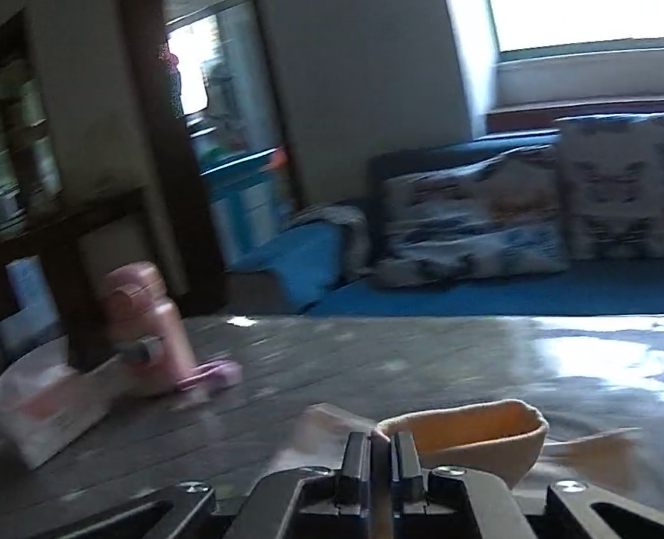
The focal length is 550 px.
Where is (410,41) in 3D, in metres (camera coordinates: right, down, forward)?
(0.276, -0.855, 1.926)

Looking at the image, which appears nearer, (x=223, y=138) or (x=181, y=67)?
(x=181, y=67)

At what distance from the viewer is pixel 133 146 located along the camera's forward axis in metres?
2.66

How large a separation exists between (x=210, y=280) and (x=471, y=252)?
5.383 feet

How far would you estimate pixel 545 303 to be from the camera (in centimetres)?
135.7

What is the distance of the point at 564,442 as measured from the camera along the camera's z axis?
37.4 centimetres

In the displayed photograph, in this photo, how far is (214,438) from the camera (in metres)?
0.49

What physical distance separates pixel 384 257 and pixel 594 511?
1779 mm

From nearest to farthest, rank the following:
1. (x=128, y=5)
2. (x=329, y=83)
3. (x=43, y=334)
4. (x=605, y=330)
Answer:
1. (x=605, y=330)
2. (x=329, y=83)
3. (x=128, y=5)
4. (x=43, y=334)

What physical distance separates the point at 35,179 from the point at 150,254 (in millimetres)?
1157

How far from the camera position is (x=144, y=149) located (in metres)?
2.63

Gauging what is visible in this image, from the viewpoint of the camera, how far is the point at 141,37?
2492 millimetres

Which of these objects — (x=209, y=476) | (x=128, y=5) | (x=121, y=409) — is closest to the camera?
(x=209, y=476)

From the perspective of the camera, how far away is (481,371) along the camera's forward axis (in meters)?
0.51

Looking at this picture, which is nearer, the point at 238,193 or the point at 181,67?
the point at 181,67

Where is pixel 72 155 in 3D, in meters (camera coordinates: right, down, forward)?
(-1.484, -0.666, 2.879)

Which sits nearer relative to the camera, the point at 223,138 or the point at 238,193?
the point at 238,193

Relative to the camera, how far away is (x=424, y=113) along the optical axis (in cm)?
199.9

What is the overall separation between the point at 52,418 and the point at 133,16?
248.7 centimetres

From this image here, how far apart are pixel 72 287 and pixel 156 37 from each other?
5.063 ft

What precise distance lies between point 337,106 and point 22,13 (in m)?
2.21

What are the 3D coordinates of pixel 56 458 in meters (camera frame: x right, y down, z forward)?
(-0.298, 0.194, 0.513)

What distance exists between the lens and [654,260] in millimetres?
1460
